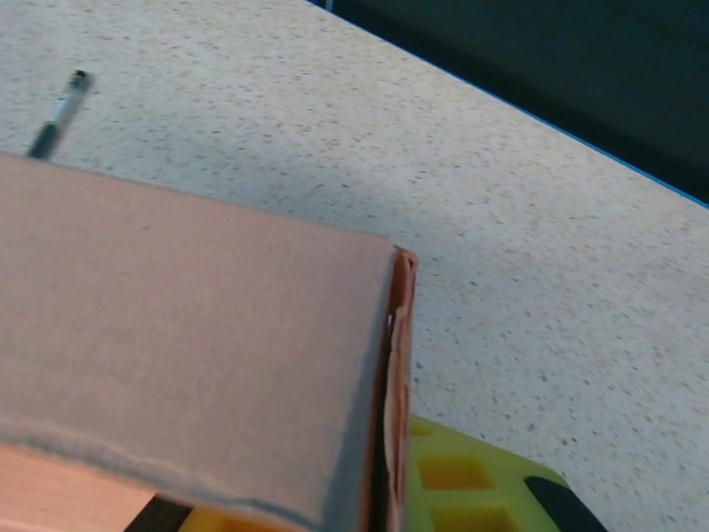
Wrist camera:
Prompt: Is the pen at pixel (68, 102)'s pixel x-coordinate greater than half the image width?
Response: No.

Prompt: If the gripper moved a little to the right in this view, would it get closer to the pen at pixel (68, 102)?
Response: No.

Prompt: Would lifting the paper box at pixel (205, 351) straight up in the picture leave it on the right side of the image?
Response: No.

